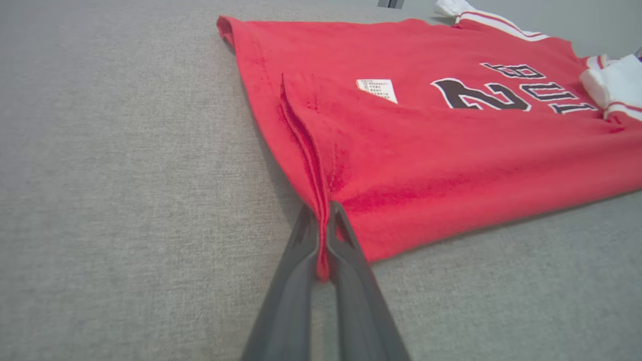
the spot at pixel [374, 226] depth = 11.7 centimetres
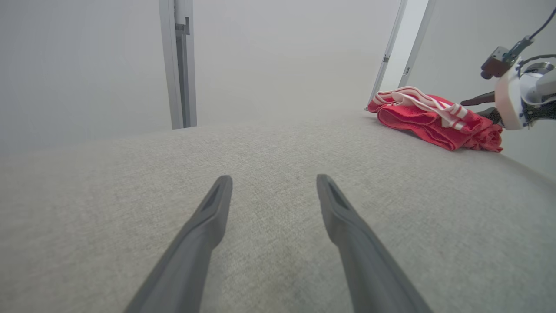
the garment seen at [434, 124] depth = 30.8 centimetres
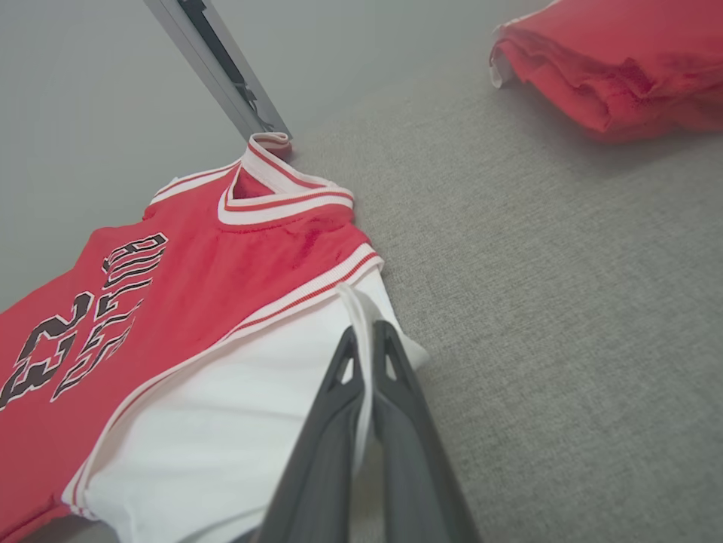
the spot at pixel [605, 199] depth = 15.3 centimetres
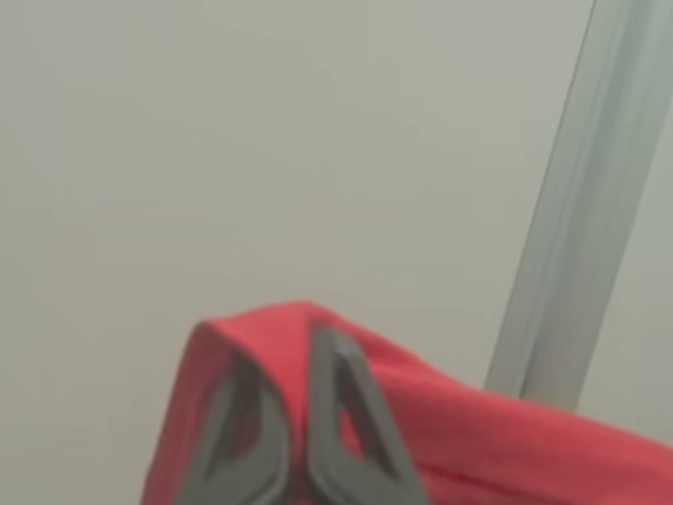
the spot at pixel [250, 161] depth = 38.0 centimetres
